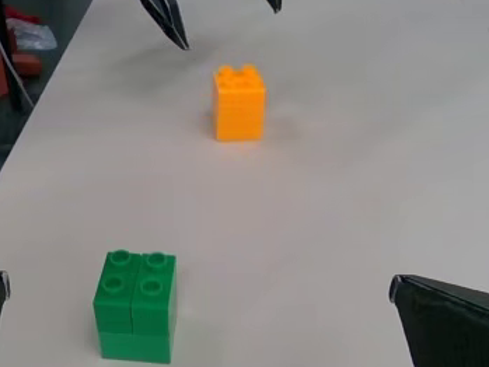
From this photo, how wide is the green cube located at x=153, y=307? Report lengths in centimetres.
1.6 centimetres
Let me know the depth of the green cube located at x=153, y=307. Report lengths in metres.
0.212 metres
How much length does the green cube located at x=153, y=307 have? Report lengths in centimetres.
3.4 centimetres
